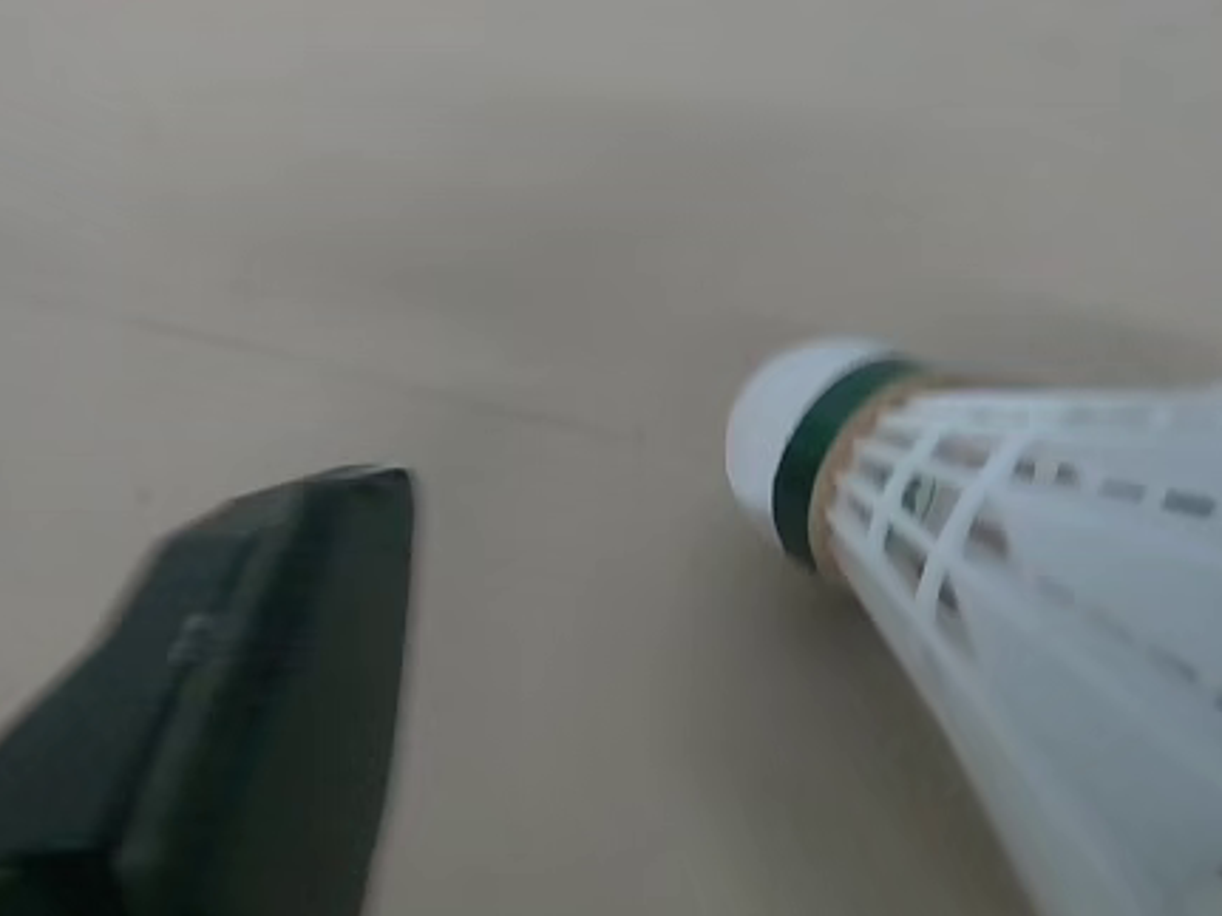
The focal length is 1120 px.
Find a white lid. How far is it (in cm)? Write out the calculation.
Location: (795, 378)
Edge pixels: (738, 495), (838, 337)
Size in pixels = sqrt((838 - 738)**2 + (495 - 337)**2) = 187 px
Real size ~ 2.2 cm
Distance = focal length * real size / size in pixels = 1120 * 2.2 / 187 = 13.2 cm
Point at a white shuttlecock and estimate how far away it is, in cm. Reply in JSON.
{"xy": [1098, 571], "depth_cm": 8.4}
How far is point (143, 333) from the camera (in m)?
0.181
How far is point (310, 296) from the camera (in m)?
0.179
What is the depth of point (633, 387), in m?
0.152
